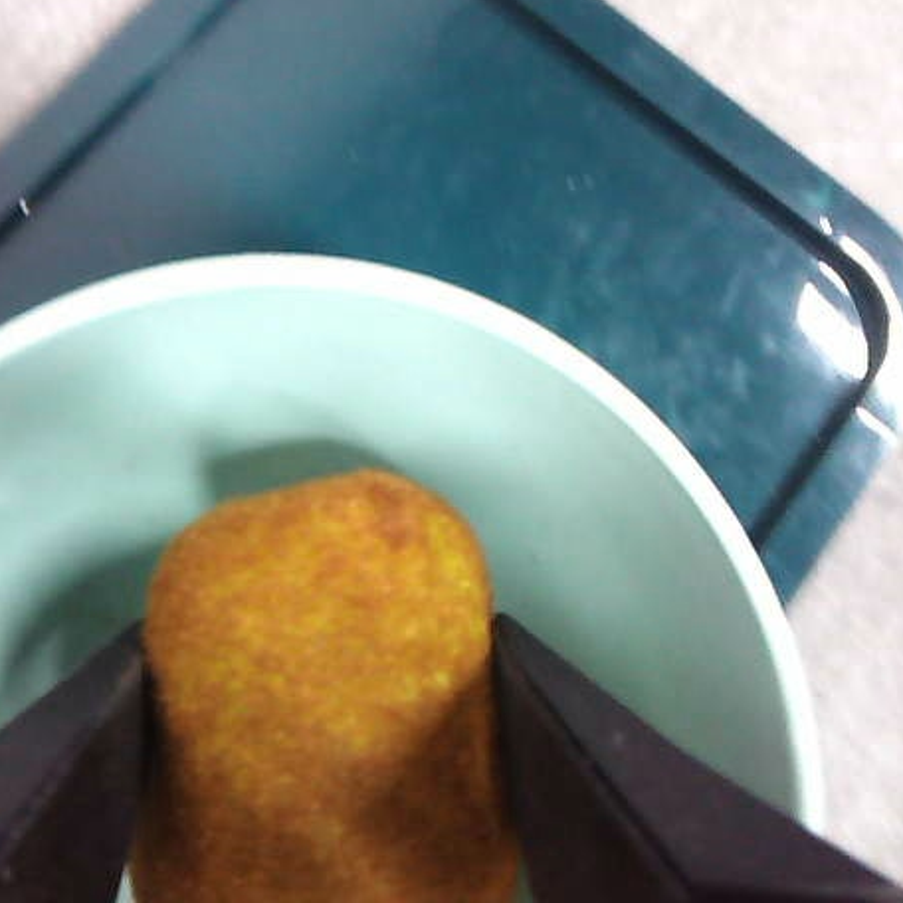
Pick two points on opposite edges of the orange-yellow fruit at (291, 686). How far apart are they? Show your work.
Physical size ≈ 4.1 cm
Opposite edges: (147, 686), (492, 686)
Apparent size = 492 - 147 = 345 px
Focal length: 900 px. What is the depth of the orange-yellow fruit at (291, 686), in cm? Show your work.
Distance from the camera = focal length * physical size / apparent size = 900 * 4.1 / 345 = 10.7 cm
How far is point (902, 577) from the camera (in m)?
0.172
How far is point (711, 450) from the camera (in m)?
0.169
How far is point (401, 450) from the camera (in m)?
0.138
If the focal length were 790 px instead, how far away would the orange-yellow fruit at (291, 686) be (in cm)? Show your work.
Distance from the camera = focal length * physical size / apparent size = 790 * 4.1 / 345 = 9.4 cm
